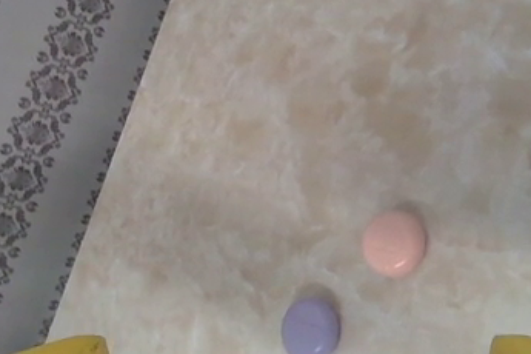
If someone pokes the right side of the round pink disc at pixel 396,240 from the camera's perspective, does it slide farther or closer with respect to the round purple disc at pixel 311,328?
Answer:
closer
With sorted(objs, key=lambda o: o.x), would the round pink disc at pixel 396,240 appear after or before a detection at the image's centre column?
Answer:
after
